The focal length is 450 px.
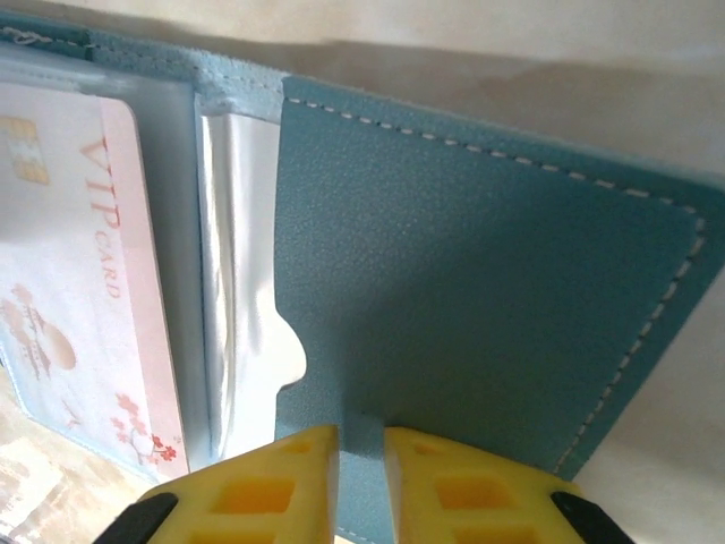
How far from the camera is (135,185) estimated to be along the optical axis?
7.2cm

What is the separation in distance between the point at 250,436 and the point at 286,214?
0.189 feet

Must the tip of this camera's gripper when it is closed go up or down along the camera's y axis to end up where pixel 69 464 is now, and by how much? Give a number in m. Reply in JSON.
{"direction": "down", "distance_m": 0.034}

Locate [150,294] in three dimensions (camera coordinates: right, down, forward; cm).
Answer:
(-3.9, 0.3, 8.1)

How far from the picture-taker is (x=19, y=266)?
94mm

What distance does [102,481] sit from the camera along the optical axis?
0.520 feet

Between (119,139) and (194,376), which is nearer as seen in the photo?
(119,139)

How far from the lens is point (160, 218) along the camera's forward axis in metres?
0.077

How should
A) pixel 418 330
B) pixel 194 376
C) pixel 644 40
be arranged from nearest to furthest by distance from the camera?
pixel 644 40 < pixel 418 330 < pixel 194 376

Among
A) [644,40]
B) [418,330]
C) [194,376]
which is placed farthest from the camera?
[194,376]

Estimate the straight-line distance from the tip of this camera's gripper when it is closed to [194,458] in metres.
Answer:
0.041

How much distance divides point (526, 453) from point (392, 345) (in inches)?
1.17

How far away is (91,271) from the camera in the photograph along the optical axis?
8.5 centimetres

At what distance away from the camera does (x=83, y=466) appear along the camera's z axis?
160mm

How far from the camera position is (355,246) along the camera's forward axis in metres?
0.072

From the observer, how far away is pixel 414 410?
8.1 cm

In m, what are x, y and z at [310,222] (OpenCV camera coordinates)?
(-0.008, -0.009, 0.073)

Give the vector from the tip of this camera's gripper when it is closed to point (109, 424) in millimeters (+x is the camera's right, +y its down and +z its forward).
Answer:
(-62, 0, 13)

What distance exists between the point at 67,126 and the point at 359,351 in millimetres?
62

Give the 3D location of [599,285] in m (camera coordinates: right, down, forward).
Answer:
(0.032, 0.001, 0.060)

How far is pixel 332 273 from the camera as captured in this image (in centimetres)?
7.6

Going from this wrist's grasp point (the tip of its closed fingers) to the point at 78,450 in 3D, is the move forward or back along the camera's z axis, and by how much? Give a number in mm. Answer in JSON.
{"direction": "forward", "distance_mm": 62}

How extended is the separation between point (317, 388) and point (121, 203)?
49mm

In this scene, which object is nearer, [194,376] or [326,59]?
[326,59]

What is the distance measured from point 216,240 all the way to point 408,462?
5.2 centimetres
